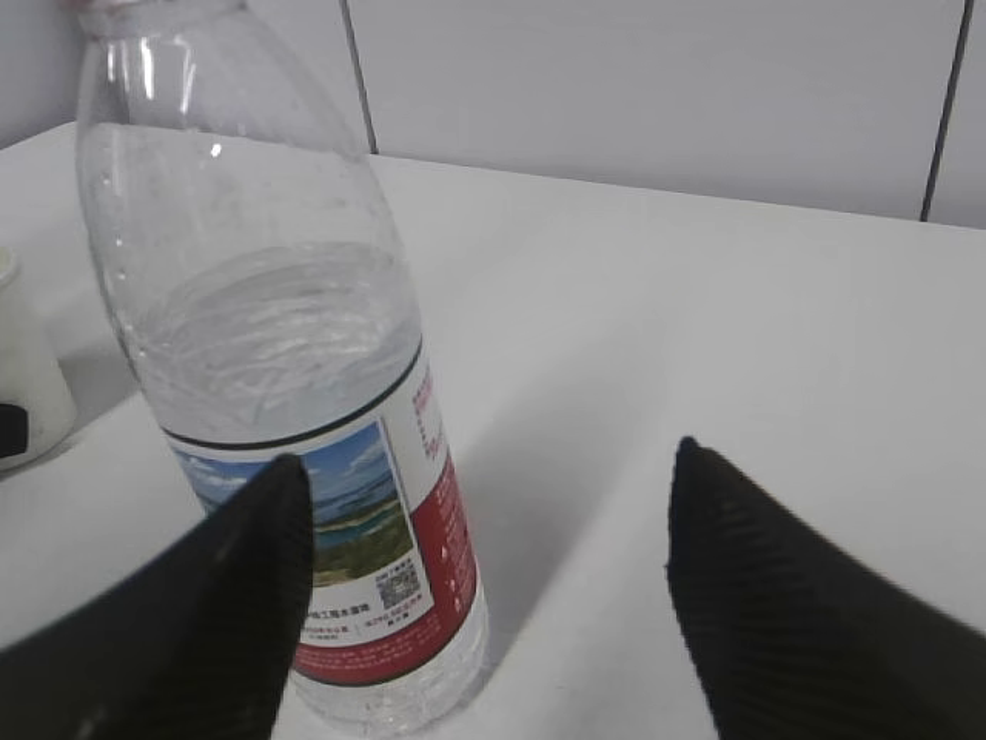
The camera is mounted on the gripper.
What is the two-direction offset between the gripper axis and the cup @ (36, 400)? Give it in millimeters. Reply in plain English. The alignment correction needed for the cup @ (36, 400) in the gripper's own frame is 211 millimeters left and 101 millimeters down.
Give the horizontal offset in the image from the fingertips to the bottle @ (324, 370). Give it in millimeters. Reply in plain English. The left/right displacement of the bottle @ (324, 370) relative to the tool tip is 34 millimeters left.
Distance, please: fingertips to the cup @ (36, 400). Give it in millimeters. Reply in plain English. The distance separating the cup @ (36, 400) from the fingertips is 324 millimeters.
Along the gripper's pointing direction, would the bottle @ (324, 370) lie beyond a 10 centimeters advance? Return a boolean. false
